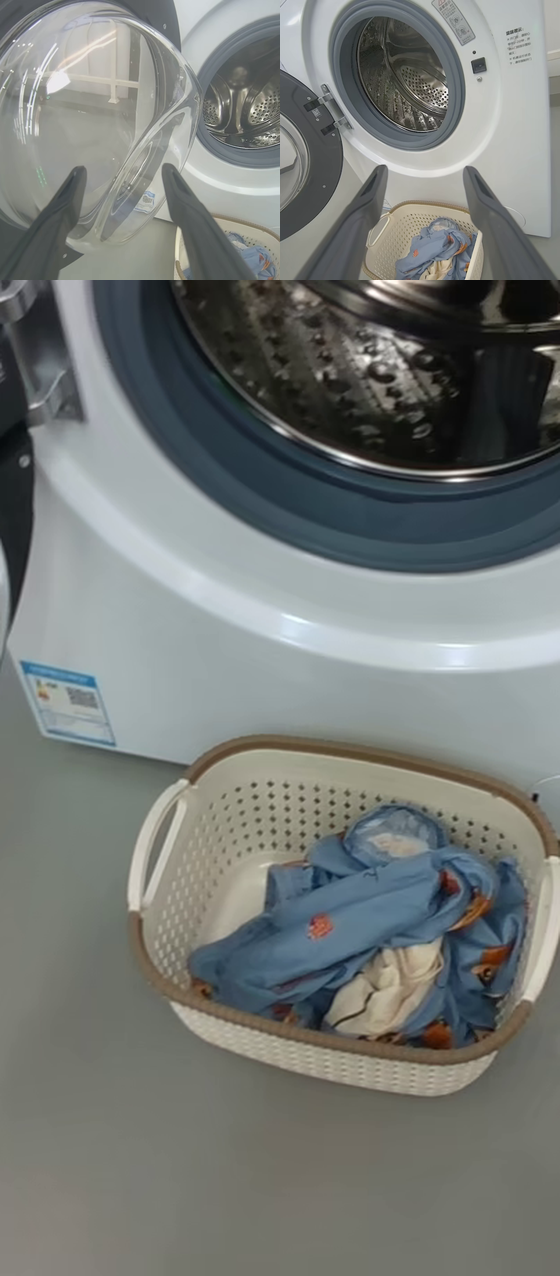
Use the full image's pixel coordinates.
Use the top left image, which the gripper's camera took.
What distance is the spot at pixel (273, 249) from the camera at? 514 millimetres
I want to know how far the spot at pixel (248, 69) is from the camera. 653 millimetres
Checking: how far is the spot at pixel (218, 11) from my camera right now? 335 millimetres
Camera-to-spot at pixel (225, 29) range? 354 millimetres
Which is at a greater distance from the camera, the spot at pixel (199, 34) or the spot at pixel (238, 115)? the spot at pixel (238, 115)
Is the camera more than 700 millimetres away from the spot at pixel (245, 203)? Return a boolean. false
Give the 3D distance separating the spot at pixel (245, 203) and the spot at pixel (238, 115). 349 millimetres
